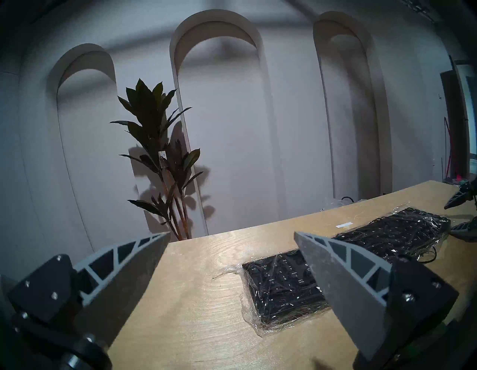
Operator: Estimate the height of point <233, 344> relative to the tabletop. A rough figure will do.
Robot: 0 cm
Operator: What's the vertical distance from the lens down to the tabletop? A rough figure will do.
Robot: 24 cm
